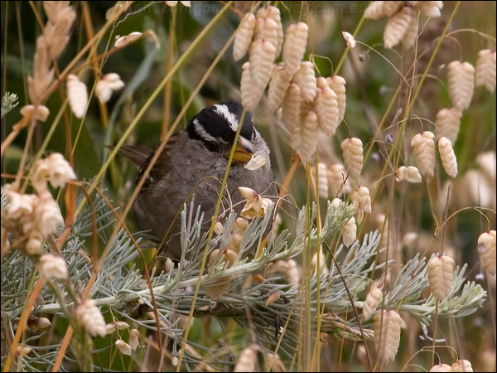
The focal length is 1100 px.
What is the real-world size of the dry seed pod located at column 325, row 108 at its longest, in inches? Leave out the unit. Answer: 0.8
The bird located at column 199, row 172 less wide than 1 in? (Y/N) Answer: N
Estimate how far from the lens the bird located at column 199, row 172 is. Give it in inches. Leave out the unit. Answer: 22.9
